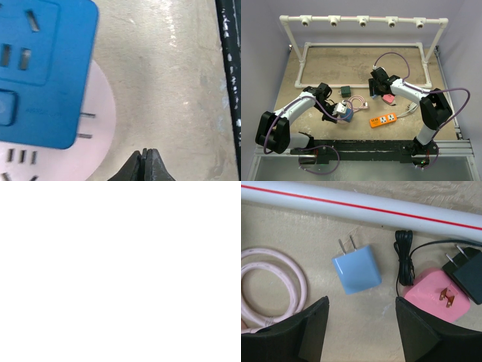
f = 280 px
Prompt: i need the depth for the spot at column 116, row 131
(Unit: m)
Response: ~0.201 m

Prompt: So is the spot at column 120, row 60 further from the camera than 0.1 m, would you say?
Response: yes

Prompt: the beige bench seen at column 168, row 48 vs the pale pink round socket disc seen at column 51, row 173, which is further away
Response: the beige bench

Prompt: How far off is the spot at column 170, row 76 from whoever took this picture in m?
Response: ~0.203 m

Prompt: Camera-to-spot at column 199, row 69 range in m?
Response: ~0.205 m

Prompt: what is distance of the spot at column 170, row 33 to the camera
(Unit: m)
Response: ~0.201 m

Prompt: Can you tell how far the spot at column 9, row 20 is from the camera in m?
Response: ~0.106 m

